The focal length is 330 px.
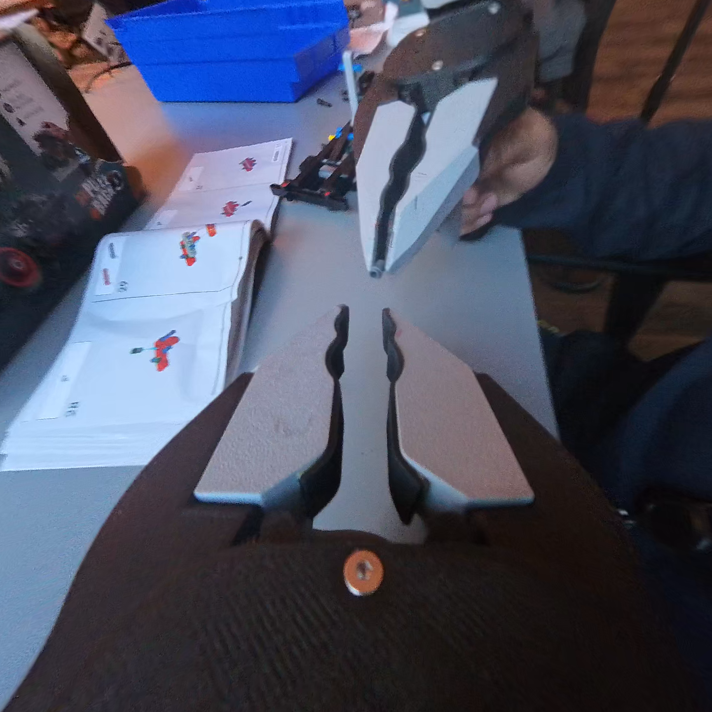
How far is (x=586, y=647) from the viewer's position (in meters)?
0.044

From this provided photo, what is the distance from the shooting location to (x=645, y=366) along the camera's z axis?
27.5 cm

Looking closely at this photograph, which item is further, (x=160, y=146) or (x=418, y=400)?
(x=160, y=146)

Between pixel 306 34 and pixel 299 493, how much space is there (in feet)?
2.487

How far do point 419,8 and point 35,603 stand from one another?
0.999m

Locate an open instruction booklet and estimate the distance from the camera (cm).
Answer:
(150, 331), 23.5 cm

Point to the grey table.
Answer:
(464, 309)

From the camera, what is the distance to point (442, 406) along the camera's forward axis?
84mm

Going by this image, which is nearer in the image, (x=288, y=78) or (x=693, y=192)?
(x=693, y=192)

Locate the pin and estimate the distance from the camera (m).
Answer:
(375, 268), 0.145 m

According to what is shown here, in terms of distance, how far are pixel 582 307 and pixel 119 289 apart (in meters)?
1.243

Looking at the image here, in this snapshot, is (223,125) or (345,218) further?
(223,125)

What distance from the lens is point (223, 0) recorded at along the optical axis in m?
0.557

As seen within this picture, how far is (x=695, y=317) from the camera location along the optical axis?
1009 millimetres

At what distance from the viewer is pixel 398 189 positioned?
6.13 inches

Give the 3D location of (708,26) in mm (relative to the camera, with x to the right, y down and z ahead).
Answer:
(2708, -2535, 2326)

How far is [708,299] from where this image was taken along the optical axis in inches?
40.97

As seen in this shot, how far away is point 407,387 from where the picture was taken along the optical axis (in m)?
0.090

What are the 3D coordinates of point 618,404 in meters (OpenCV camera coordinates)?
(0.207, 0.037, 0.255)

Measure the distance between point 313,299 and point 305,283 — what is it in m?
0.019
